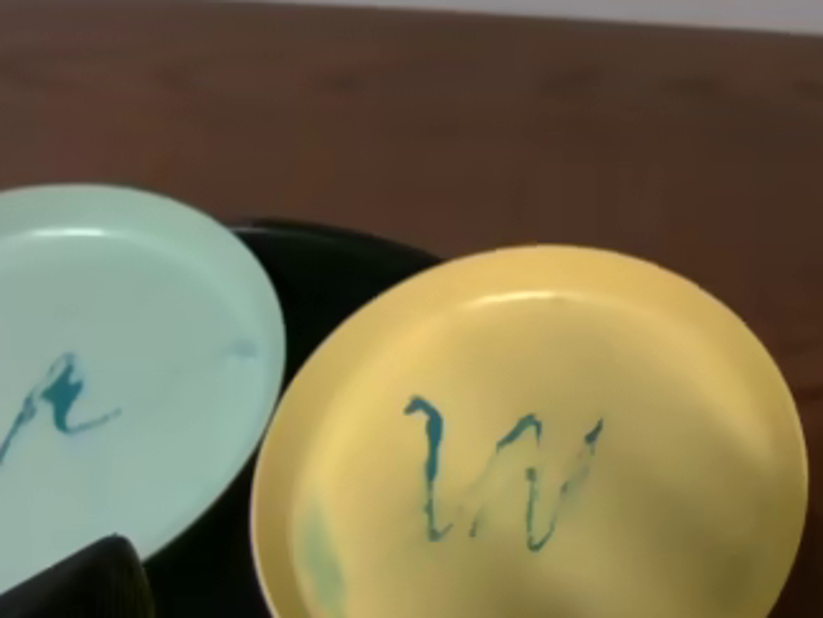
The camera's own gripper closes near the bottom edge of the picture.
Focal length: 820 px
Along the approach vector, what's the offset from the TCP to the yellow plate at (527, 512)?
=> Roughly 153 mm.
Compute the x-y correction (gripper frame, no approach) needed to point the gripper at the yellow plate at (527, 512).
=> Left: 1 mm, down: 115 mm.
